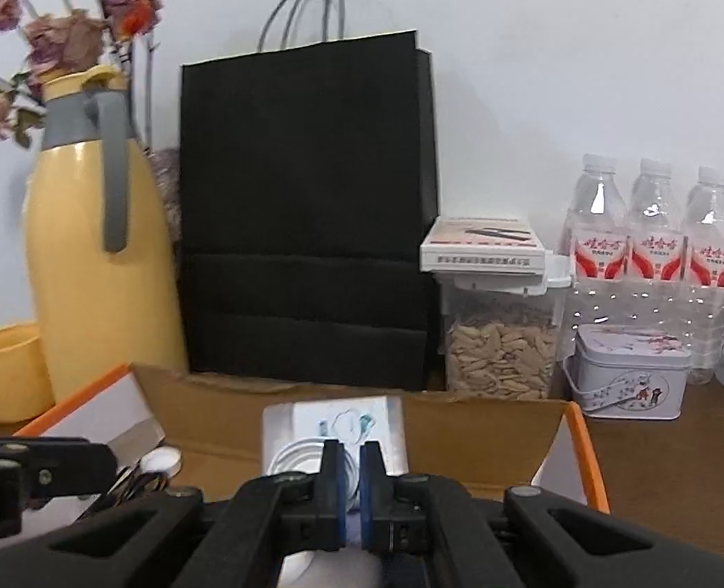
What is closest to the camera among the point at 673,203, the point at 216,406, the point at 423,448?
the point at 423,448

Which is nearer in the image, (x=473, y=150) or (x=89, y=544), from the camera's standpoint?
(x=89, y=544)

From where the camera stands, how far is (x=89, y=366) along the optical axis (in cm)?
39.1

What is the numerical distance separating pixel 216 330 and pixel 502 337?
0.28 m

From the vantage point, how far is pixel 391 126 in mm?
416

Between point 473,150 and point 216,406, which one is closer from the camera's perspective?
point 216,406

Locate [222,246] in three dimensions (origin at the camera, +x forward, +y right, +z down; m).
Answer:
(0.499, -0.138, -0.048)

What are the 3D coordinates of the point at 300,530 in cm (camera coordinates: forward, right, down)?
(8.7, -1.1, 4.3)

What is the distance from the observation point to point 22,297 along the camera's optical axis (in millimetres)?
750

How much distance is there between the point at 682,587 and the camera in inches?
1.95

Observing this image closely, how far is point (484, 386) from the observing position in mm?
443

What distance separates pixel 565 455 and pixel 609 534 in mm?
222

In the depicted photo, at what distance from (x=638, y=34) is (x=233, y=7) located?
1.491 ft

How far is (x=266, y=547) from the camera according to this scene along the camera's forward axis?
0.07 m

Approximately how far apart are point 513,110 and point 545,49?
7.7 cm

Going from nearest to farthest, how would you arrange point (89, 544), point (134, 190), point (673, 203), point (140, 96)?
point (89, 544) < point (134, 190) < point (673, 203) < point (140, 96)

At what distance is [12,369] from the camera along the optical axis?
404mm

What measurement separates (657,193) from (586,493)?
36.1 cm

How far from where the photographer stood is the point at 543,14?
45.7cm

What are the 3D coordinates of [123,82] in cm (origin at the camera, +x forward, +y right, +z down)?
(38.1, -20.0, -18.3)

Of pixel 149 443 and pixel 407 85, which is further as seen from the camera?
pixel 407 85

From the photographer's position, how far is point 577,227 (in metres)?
0.47

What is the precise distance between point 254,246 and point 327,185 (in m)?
0.10
